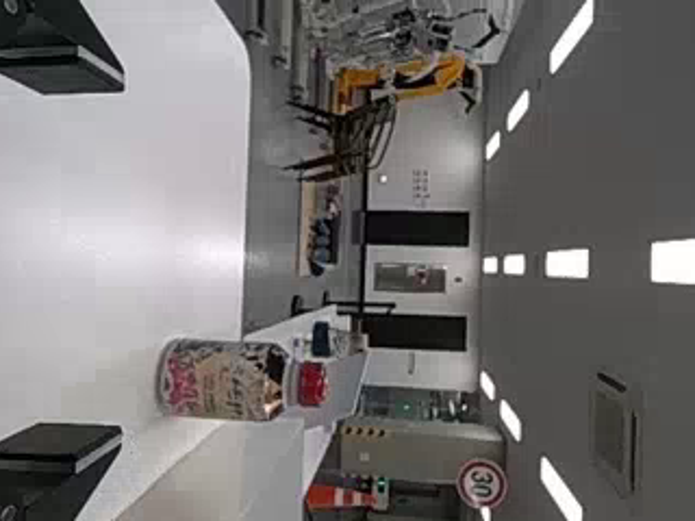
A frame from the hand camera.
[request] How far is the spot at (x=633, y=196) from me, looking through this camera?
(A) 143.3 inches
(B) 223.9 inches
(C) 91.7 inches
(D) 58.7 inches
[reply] A
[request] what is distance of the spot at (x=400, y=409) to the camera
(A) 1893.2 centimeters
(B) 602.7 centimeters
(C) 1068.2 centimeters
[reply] C
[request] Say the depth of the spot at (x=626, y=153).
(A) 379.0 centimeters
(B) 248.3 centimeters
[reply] A
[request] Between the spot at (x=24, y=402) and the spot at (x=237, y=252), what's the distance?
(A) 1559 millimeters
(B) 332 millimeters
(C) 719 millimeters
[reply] B
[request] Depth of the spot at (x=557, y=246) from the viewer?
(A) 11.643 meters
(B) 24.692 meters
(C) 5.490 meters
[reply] C
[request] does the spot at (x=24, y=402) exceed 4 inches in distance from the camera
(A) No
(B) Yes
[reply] B
